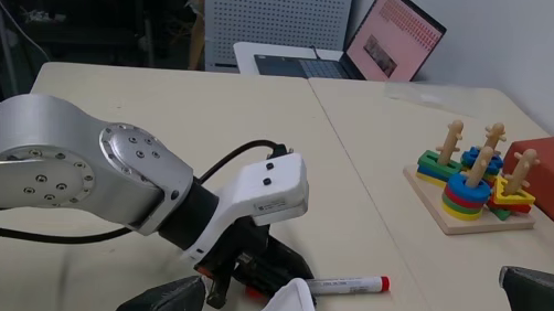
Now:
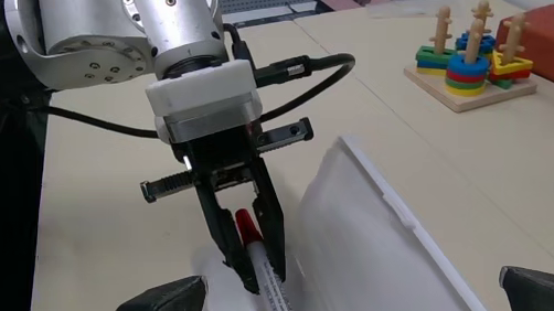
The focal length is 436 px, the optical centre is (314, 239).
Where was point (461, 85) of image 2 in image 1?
[457, 207]
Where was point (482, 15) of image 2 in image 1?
[495, 139]
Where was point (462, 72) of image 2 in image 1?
[461, 195]
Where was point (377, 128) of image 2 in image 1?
[359, 234]
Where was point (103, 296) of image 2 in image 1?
out of view
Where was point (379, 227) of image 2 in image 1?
out of view
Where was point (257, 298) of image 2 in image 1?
out of view
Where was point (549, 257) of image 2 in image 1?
out of view
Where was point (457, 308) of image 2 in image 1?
out of view
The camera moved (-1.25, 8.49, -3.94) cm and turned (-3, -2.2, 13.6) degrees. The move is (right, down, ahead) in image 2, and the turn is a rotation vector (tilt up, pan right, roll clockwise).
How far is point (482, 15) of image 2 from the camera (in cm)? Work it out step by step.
Same point in image 1: (495, 139)
Lens distortion: small
With the camera's turn undone = (495, 139) rotated by (3, 2.2, -13.6) degrees = (485, 70)
Disparity in y = 70 - 15 = 55 px
Pixels from centre = 70 - 239 = -169 px
Depth = (focal length * move down - pixels from centre * move ahead) / disparity = (436 * 8.49 - (-169) * (-3.94)) / 55 = (3701.64 - 665.86) / 55 = 3035.78 / 55 = 55.2 cm
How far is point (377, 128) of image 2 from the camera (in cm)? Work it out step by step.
Same point in image 1: (359, 234)
Lens distortion: small
With the camera's turn undone = (359, 234) rotated by (3, 2.2, -13.6) degrees = (371, 199)
Disparity in y = 199 - 128 = 71 px
Pixels from centre = 199 - 239 = -40 px
Depth = (focal length * move down - pixels from centre * move ahead) / disparity = (436 * 8.49 - (-40) * (-3.94)) / 71 = (3701.64 - 157.6) / 71 = 3544.04 / 71 = 49.9 cm
